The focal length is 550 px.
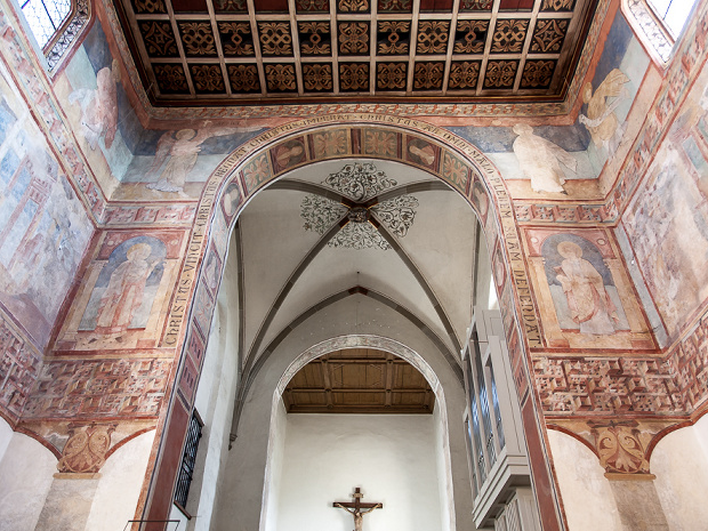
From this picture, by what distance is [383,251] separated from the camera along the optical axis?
13.1m

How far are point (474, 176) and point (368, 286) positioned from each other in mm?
6026

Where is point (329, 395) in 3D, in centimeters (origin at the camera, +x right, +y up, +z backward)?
(-81, -430, -1812)

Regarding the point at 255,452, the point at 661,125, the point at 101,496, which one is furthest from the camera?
the point at 255,452

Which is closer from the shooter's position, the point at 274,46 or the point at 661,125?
the point at 661,125

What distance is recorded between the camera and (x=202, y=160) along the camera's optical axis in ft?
28.6

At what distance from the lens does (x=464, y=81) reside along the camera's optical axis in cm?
957

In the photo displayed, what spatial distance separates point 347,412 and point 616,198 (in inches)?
512

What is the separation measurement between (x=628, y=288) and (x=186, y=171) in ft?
21.4

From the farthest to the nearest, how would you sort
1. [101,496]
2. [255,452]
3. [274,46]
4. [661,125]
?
[255,452] → [274,46] → [661,125] → [101,496]

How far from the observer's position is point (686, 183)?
5.96 m

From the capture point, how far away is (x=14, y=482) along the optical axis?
5.46m

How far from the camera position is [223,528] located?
10.9 metres

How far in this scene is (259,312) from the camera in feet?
43.6

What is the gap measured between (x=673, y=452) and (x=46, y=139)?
7724 millimetres

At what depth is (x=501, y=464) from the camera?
6652 millimetres

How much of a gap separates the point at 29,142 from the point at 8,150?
0.38 m

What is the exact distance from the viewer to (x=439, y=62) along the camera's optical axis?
929 centimetres

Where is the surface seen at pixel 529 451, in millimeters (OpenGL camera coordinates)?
(1886, -2004, -5914)

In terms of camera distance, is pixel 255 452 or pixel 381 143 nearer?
pixel 381 143

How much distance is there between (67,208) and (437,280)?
8.40m

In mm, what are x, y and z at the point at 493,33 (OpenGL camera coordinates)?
(2254, 3737, -8853)
